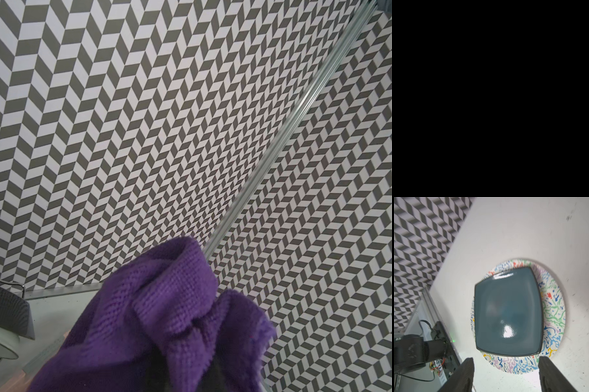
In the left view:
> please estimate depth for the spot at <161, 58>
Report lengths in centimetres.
44.2
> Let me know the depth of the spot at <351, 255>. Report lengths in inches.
28.0
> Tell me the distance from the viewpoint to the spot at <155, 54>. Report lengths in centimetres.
43.0
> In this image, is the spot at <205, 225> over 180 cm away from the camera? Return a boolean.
False
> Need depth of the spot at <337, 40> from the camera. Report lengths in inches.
29.4
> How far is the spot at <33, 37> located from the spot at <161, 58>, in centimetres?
21.2
